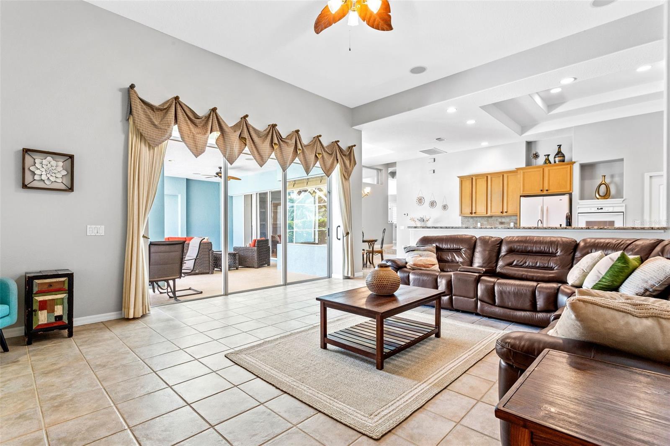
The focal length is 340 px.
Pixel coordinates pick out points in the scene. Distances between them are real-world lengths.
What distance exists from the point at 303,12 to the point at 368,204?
8.92 m

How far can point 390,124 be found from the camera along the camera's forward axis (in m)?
6.54

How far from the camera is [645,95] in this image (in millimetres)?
6055

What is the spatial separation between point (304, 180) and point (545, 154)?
5.81m

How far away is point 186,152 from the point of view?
4.96m

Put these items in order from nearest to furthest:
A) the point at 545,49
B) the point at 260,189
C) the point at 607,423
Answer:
the point at 607,423
the point at 545,49
the point at 260,189

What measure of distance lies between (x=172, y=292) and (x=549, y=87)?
627 cm

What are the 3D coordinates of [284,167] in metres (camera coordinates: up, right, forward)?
(0.93, -0.83, 5.59)

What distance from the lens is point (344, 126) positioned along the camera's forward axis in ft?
21.7

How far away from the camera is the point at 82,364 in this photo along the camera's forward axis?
2611 millimetres

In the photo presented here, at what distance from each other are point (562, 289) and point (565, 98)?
5.23 m

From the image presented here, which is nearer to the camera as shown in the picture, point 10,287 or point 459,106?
point 10,287

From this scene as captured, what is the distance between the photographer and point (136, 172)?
390 centimetres

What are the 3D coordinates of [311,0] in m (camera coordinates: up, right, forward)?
(2.35, -0.25, 3.56)

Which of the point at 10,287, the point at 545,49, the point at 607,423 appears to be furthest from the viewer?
the point at 545,49

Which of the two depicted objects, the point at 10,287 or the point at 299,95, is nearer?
the point at 10,287

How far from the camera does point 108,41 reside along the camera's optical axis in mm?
3777

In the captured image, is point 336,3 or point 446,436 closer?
point 446,436

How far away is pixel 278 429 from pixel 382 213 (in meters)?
11.7

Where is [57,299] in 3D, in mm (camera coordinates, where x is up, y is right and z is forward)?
(-724, -2618, 3176)

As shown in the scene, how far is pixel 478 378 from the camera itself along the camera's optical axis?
2.40 meters

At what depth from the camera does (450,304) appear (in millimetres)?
4238

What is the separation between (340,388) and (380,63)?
4378 millimetres
